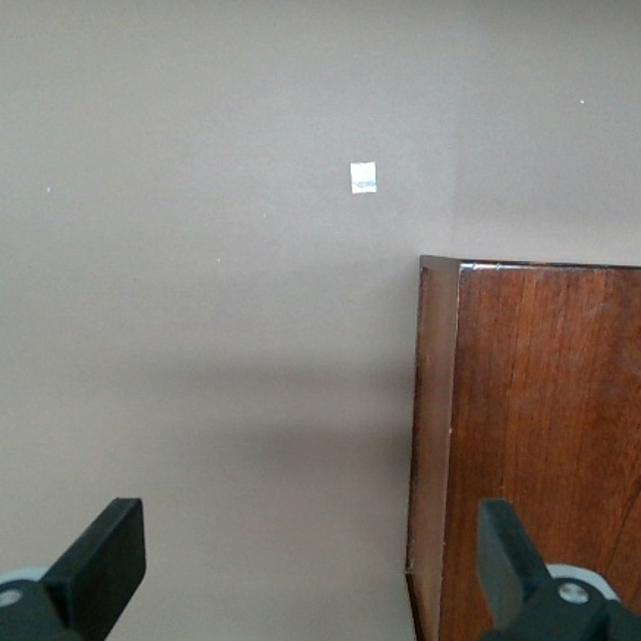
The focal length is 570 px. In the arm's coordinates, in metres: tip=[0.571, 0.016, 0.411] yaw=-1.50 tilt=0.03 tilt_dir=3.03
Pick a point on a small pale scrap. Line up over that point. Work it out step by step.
Small pale scrap: at (361, 172)
Spot straight below the gripper: (340, 316)
Error right in the picture ≈ 0.023 m
Error up in the picture ≈ 0.144 m
Picture right, in the arm's axes = (cos(yaw), sin(yaw)) = (cos(-1.50), sin(-1.50)) = (0.071, -0.997)
Picture up, in the arm's axes = (-sin(yaw), cos(yaw)) = (0.997, 0.071)
Move = error right · picture right + error up · picture up = 0.023 · (0.071, -0.997) + 0.144 · (0.997, 0.071) = (0.145, -0.013) m
New position = tip + move = (0.571, 0.016) + (0.145, -0.013) = (0.716, 0.003) m
Distance to move = √(0.145² + (-0.013)²) = 0.146 m
Lined up before the move (within 0.02 m)? 0.146 ≥ 0.02, so no
